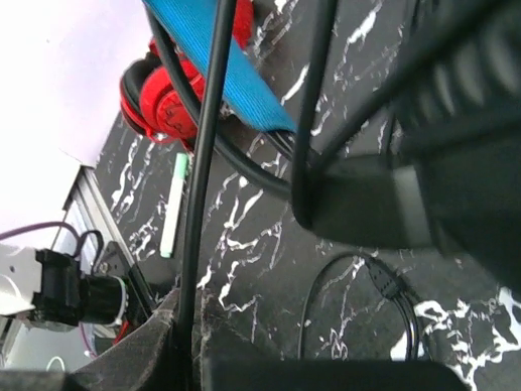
Q1. Project the fingertip-to-headphones @ (153, 111) vector onto the approach axis: how long is it?
A1. 32 cm

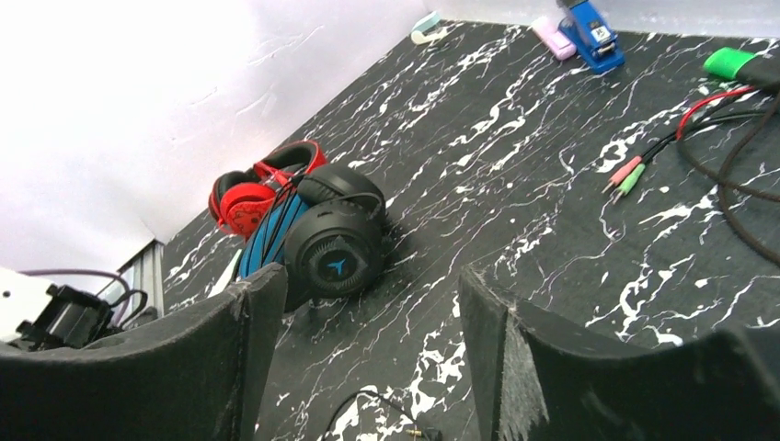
Q2. Project the fingertip-to-red headphones @ (245, 190) vector onto the approach axis: how long is it?
A2. 30 cm

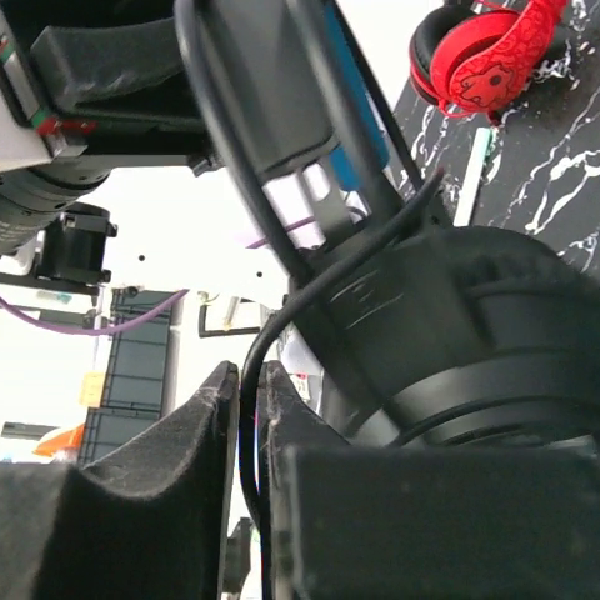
Q3. Project the fingertip-to-ear cup @ (426, 44) vector onto the approach axis: how long is it?
A3. 40 cm

